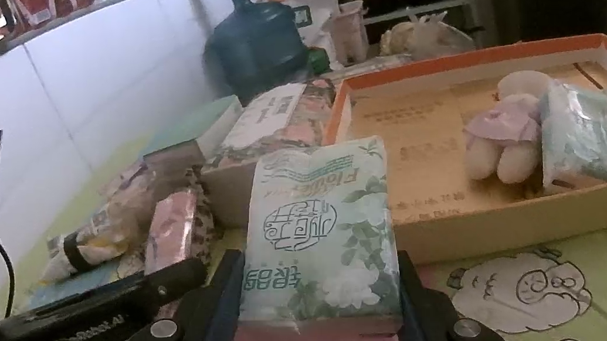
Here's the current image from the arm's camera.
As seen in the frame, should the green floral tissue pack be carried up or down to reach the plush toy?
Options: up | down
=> up
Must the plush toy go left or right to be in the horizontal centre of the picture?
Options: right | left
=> left
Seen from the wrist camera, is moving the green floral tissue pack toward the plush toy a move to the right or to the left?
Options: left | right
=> right
